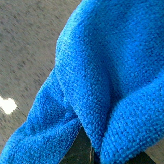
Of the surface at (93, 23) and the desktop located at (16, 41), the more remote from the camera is the desktop located at (16, 41).
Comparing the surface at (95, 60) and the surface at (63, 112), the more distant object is the surface at (63, 112).
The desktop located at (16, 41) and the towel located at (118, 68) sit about 5in from each other.
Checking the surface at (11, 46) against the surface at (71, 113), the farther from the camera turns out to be the surface at (11, 46).
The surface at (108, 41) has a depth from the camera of 3in.
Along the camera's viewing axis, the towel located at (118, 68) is 3in out.
